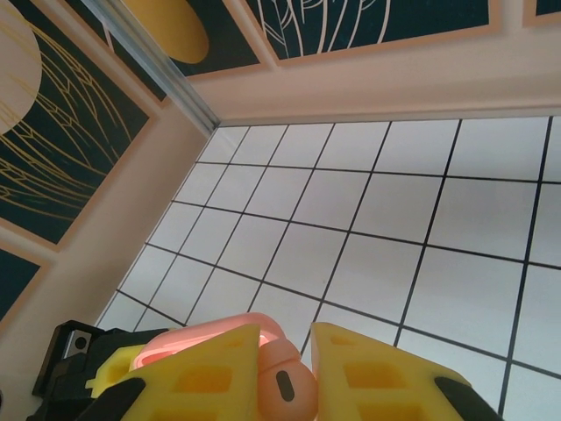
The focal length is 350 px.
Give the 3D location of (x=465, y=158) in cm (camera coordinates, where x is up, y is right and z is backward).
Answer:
(7.2, 23.9, -44.3)

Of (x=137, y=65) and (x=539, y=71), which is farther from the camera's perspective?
(x=137, y=65)

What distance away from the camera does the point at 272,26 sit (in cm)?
52.7

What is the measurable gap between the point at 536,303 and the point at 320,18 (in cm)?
43.2

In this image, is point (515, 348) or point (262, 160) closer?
point (515, 348)

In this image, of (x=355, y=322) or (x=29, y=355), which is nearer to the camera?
(x=355, y=322)

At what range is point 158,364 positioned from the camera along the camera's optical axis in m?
0.07

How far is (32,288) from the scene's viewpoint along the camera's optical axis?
59.5 centimetres

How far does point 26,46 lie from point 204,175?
1.157ft

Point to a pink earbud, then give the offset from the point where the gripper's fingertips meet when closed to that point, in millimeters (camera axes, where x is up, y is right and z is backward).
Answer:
[282,386], offset (-7, -1, 10)

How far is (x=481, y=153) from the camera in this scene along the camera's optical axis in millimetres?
435

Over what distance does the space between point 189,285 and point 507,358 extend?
432 millimetres

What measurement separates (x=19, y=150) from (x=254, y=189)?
1.275 feet

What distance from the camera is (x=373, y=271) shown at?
16.63 inches

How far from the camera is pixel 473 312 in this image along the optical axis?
34.7cm

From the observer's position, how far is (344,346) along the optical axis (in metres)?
0.08

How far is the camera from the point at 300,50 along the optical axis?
0.54 meters

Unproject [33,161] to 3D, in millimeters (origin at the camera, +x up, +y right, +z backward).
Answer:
(88, -415, -577)
